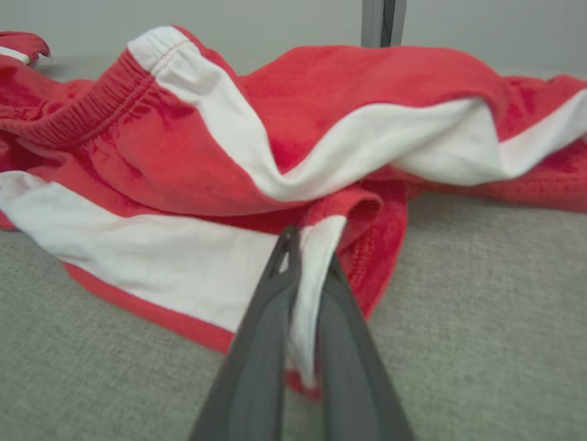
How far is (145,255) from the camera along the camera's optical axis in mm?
115

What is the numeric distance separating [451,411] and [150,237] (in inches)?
4.55

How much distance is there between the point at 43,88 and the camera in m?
0.165

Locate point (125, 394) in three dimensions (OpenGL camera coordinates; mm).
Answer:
(-56, -58, -100)

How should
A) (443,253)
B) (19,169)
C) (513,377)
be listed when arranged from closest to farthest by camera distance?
(513,377) → (443,253) → (19,169)

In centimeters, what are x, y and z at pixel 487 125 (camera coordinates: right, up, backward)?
(6.2, 3.0, -9.2)

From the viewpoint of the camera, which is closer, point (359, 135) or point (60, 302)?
point (359, 135)

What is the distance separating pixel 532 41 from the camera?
44.2cm

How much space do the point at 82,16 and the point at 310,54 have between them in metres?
0.825

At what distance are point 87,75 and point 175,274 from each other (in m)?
0.319

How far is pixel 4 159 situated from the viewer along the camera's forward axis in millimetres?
160

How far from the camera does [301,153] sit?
0.340 ft

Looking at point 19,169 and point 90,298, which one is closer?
point 90,298

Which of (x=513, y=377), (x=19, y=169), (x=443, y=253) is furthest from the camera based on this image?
(x=19, y=169)

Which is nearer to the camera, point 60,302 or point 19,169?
point 60,302

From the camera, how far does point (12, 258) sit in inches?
5.73

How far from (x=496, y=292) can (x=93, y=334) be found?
0.151m

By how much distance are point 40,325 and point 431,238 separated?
0.536 feet

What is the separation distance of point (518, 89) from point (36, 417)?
0.212 m

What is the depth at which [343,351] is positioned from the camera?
0.062 meters

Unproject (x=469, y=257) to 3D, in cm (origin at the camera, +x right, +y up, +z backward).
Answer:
(7.0, -1.5, -11.6)

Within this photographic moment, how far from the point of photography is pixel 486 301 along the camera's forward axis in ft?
0.340

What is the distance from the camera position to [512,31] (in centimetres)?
44.3
